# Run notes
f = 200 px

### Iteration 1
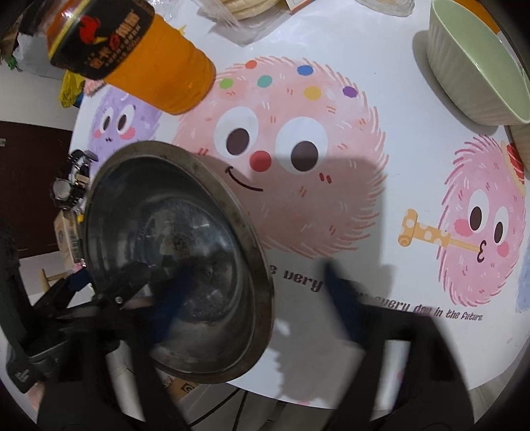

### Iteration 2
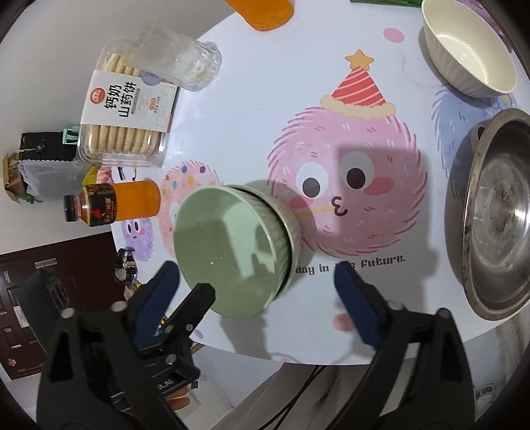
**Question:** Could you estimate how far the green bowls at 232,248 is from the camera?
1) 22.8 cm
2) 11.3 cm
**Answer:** 1)

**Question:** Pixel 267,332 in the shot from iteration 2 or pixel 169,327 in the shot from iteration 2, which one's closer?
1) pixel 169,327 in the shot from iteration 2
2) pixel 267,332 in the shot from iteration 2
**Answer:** 1)

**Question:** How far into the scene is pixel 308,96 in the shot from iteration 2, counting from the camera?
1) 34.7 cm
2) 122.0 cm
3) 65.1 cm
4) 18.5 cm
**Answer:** 4)

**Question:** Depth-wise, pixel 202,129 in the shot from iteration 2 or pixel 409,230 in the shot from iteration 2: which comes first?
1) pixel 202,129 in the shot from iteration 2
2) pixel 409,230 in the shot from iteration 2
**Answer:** 2)

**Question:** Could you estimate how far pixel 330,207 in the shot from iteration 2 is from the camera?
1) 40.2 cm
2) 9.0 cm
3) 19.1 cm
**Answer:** 3)

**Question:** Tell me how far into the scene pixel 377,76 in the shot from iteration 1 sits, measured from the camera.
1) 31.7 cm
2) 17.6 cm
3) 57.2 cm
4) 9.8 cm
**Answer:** 4)

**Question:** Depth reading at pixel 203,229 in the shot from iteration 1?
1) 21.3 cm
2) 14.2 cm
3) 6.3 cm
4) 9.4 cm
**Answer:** 2)

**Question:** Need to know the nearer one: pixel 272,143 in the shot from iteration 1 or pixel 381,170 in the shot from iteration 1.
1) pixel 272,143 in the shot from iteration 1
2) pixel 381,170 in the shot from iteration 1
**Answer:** 2)

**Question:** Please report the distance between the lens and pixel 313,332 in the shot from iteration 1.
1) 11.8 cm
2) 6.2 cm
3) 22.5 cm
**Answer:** 1)

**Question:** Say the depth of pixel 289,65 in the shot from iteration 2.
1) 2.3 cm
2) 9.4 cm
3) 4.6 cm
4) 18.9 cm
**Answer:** 4)

